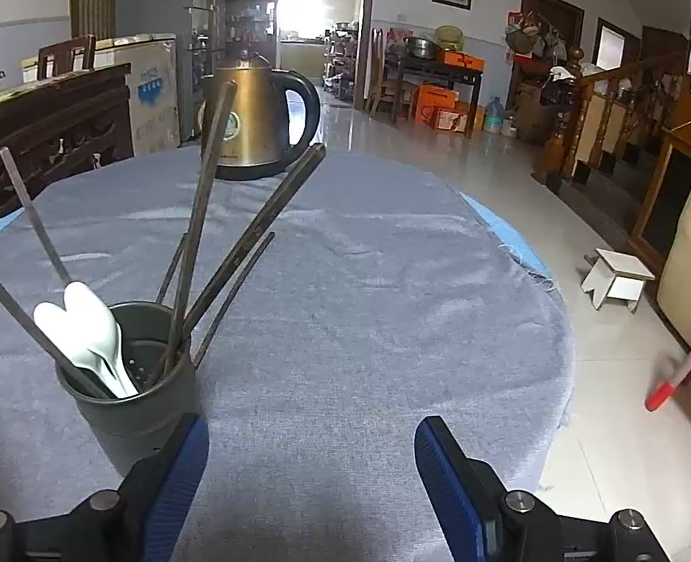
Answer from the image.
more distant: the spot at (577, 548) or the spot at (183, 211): the spot at (183, 211)
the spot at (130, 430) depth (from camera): 18.0 cm
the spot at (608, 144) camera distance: 275.8 cm
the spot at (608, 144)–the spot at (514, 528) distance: 368.5 cm
